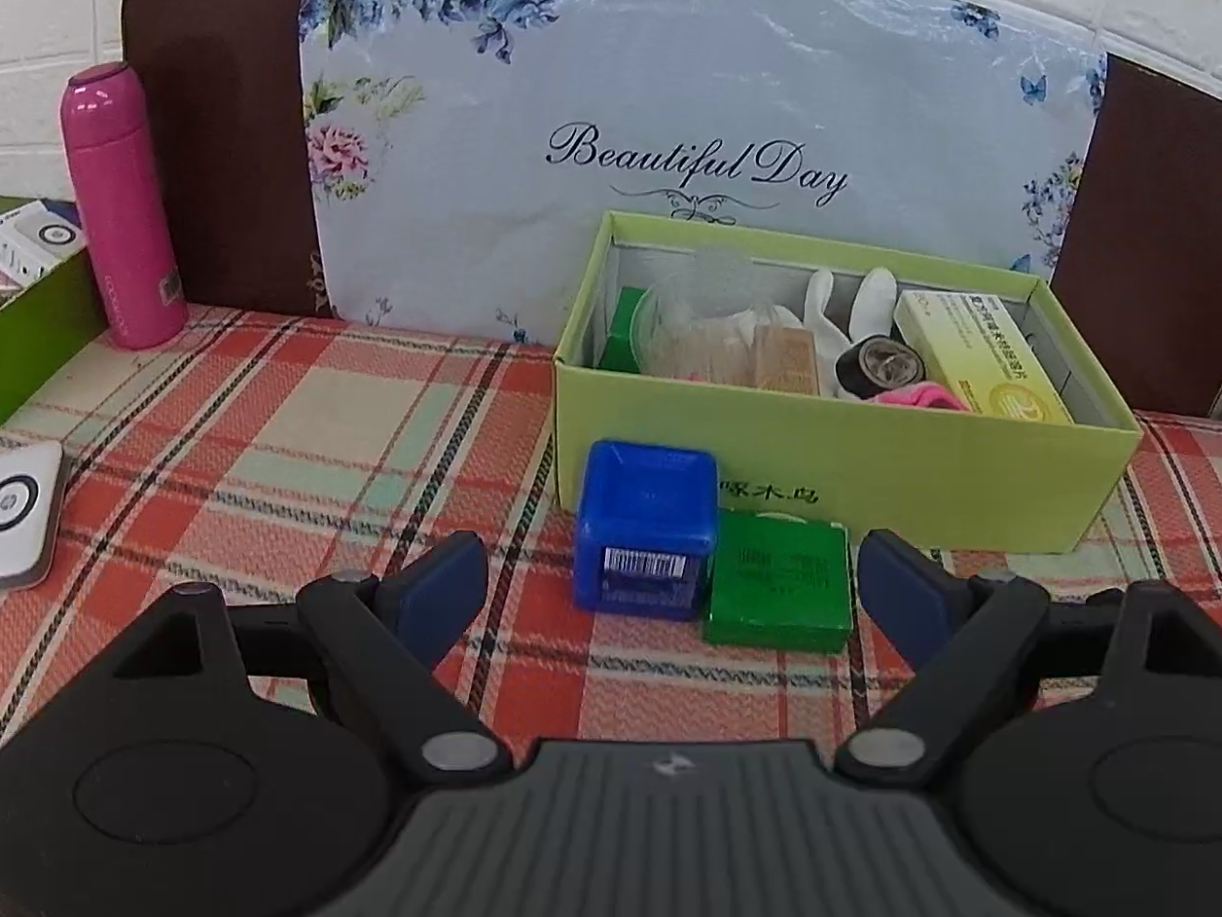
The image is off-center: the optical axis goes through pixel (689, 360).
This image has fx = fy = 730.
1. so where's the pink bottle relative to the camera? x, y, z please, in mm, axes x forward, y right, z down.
(365, -358, -102)
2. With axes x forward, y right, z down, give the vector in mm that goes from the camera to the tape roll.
(358, 107, 2)
